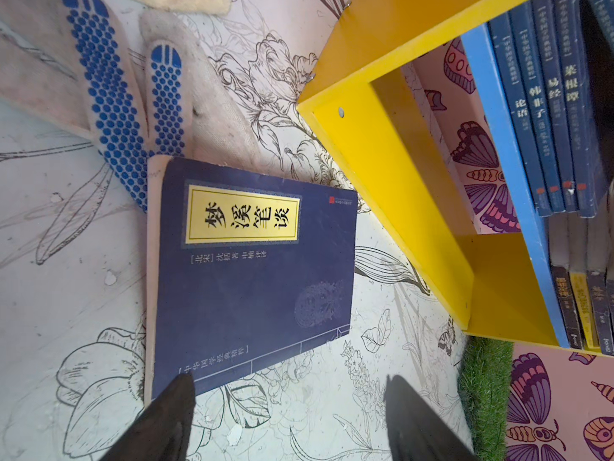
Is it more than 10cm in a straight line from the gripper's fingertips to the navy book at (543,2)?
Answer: yes
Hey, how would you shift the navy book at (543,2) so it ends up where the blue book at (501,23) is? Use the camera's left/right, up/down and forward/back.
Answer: left 2.2cm / down 0.9cm / forward 0.2cm
